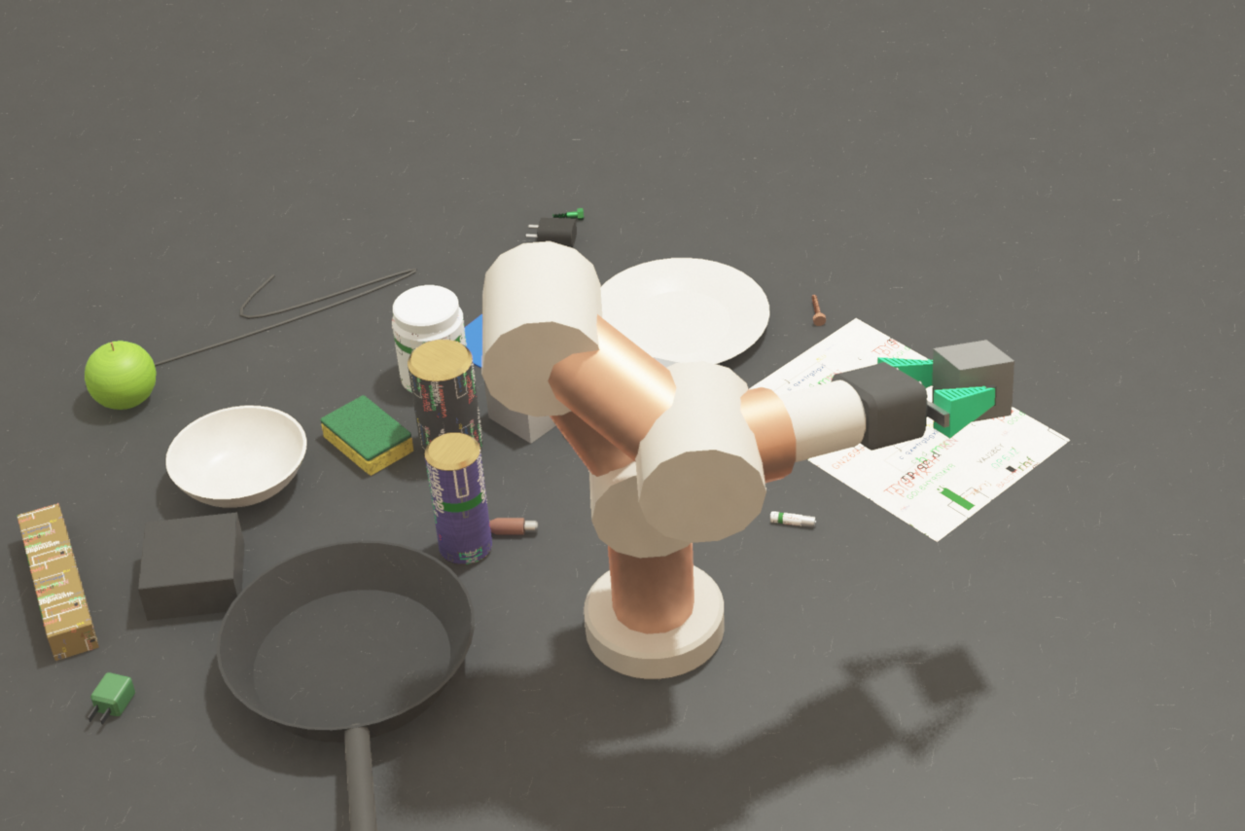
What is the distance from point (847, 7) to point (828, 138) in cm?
33.3

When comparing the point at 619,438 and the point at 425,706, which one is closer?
the point at 619,438

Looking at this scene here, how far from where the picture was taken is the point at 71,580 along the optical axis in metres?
1.958

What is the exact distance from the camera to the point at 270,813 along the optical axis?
177.1cm

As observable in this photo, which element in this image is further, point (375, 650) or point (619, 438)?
point (375, 650)

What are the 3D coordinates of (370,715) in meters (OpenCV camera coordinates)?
(-0.231, 0.275, 1.846)

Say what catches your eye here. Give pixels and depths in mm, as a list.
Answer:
- battery [793, 519]: 2008 mm
- bowl [236, 455]: 2130 mm

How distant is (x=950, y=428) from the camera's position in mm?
1669

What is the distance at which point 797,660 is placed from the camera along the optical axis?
6.158ft

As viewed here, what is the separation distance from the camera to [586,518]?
2037mm

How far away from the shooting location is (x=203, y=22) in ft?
9.343

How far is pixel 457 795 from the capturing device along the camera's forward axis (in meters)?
1.776

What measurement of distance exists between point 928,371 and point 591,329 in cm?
31.6

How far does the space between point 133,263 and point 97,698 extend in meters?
0.719

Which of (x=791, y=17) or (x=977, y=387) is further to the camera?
(x=791, y=17)

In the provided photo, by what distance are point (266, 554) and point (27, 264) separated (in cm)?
62.6

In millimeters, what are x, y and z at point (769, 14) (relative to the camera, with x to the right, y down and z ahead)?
(204, -555, 2787)

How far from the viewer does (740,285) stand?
2.295 m
